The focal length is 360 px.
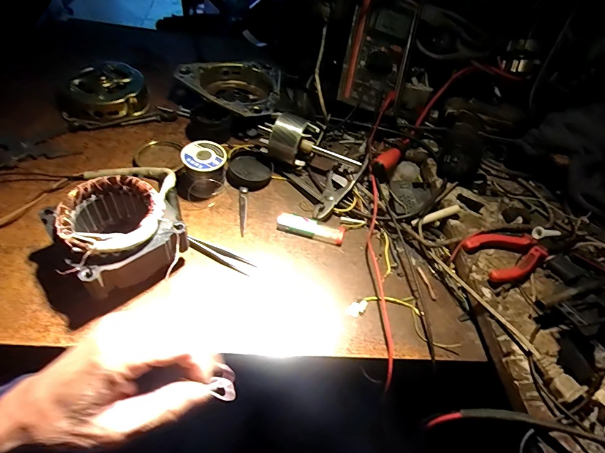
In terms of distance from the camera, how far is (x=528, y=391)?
0.330 meters

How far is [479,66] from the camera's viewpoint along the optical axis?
628mm

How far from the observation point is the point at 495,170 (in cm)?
52.7

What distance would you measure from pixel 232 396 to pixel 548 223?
0.435 m

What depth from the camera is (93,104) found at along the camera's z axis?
52.1cm

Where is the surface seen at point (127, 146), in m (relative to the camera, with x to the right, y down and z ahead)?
(-0.242, -0.111, 0.500)

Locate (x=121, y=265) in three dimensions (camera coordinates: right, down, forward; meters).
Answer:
(-0.165, 0.036, 0.331)

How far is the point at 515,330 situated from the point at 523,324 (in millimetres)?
15

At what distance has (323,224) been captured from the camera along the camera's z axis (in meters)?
0.453

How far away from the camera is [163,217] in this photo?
0.352 m

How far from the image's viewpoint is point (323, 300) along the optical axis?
0.397 meters

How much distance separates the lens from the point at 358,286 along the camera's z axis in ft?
1.343

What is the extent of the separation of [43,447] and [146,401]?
2.58 inches

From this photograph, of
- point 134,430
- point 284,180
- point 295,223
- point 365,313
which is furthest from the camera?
point 284,180

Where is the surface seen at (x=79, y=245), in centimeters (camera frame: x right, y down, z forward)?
(-19.4, 1.6, 31.5)

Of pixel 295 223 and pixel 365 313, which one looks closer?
pixel 365 313

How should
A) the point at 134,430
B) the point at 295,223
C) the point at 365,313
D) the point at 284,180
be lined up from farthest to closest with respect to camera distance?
the point at 284,180 > the point at 295,223 > the point at 365,313 > the point at 134,430

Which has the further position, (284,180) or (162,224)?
(284,180)

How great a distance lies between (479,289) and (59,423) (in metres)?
0.392

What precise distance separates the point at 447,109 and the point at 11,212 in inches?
24.20

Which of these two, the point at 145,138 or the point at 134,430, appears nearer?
the point at 134,430

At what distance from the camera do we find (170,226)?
36.3cm

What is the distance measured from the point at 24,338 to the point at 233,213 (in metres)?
0.240
